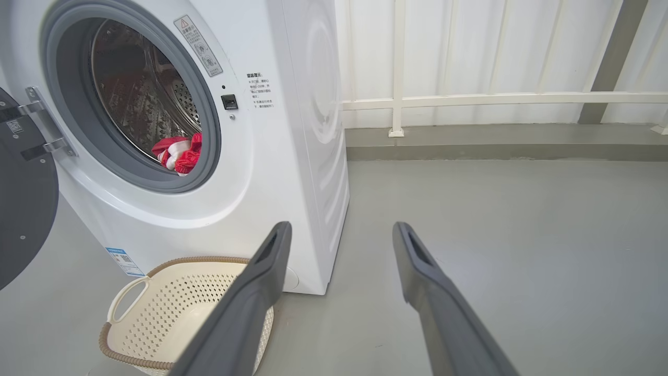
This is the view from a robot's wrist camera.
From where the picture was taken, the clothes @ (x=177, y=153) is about 55.5 cm away.
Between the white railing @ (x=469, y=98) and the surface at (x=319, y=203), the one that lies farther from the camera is the white railing @ (x=469, y=98).
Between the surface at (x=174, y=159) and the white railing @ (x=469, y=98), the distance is 119.4 cm.
